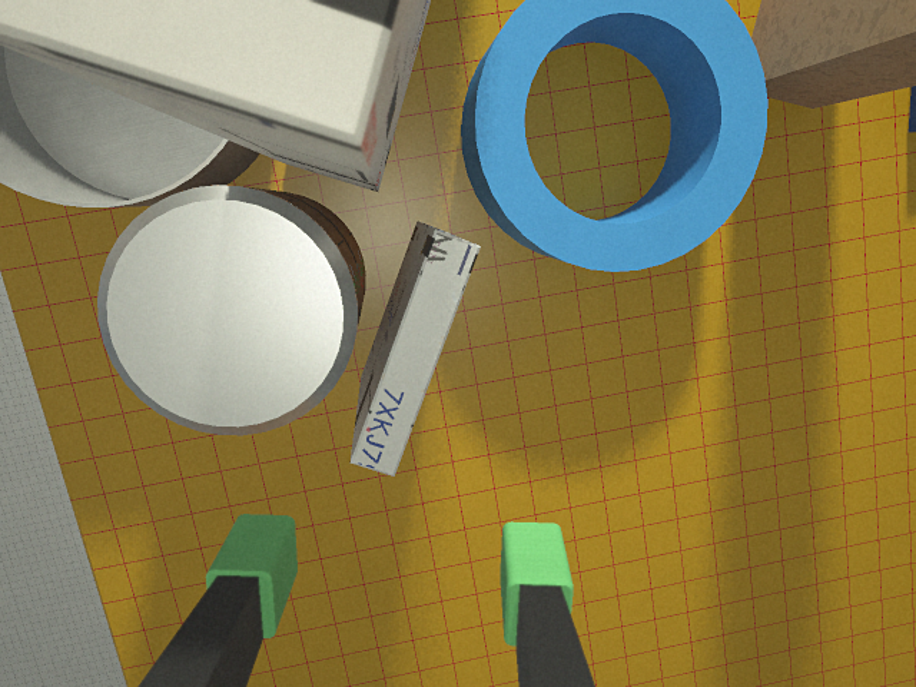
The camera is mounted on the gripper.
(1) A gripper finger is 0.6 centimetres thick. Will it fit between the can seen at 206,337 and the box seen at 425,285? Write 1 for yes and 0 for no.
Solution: 1
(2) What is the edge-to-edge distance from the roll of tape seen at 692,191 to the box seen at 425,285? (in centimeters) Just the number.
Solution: 1.9
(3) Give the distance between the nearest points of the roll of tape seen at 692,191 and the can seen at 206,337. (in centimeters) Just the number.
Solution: 5.6
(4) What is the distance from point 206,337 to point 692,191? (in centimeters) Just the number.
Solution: 18.6
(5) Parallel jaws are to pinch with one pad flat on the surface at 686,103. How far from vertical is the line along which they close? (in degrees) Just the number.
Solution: 90
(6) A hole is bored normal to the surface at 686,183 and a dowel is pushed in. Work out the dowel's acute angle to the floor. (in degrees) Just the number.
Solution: 0
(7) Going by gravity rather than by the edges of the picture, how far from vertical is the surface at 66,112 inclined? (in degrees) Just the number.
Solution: 90
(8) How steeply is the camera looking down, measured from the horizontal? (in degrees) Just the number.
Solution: 77
